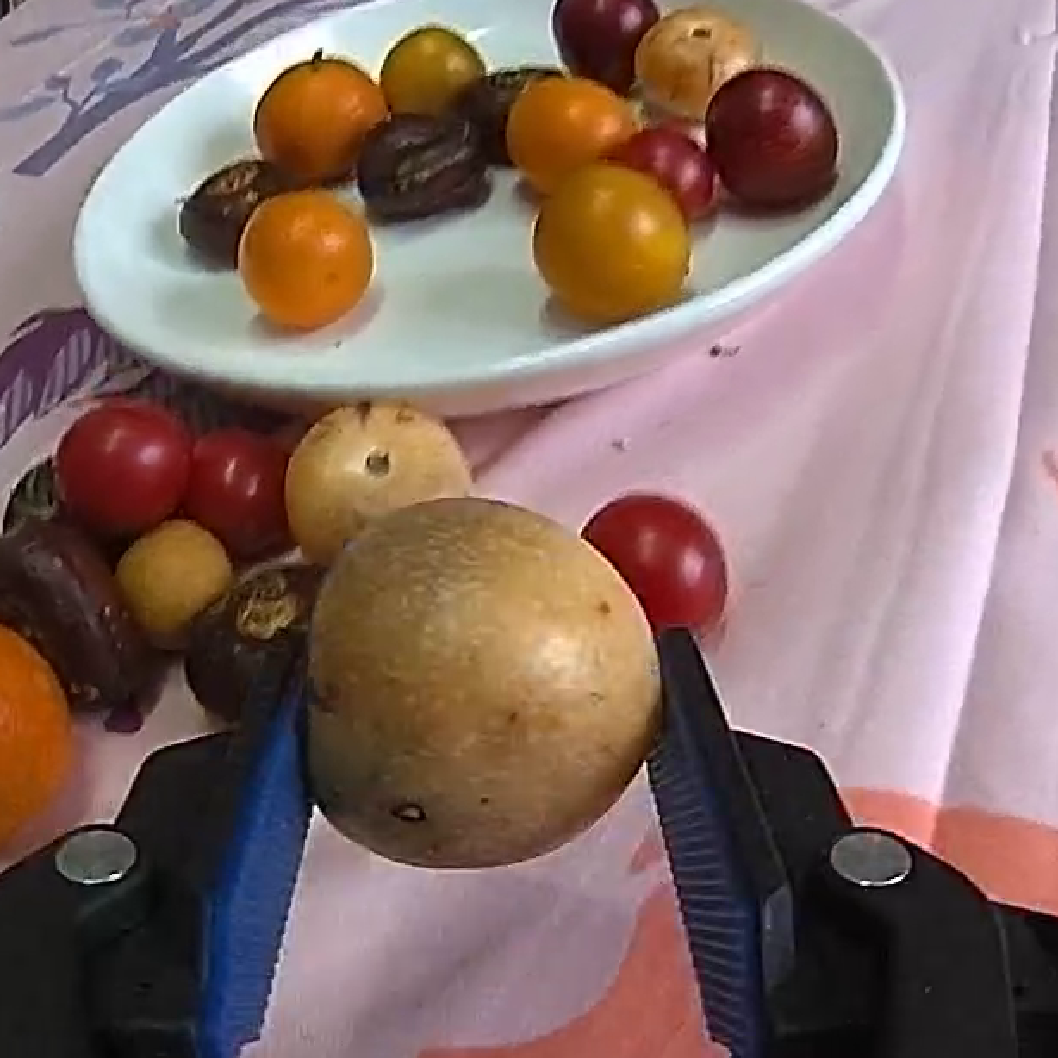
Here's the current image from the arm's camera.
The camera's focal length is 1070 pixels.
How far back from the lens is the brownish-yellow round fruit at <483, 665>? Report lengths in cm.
10.4 cm or so.
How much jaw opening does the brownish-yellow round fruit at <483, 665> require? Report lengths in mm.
Best guess: 38 mm.
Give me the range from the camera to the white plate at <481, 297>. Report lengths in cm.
About 29.2 cm from the camera.
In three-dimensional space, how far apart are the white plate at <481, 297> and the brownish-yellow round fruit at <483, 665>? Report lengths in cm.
About 19.5 cm, straight-line.
